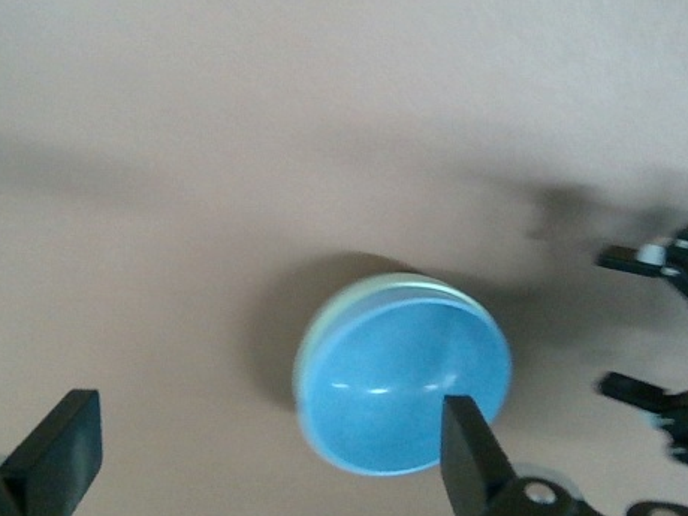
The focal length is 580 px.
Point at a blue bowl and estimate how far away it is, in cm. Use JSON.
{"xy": [398, 341], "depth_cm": 39.9}
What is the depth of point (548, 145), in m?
0.386
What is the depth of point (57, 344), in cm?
40.4
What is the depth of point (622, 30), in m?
0.366
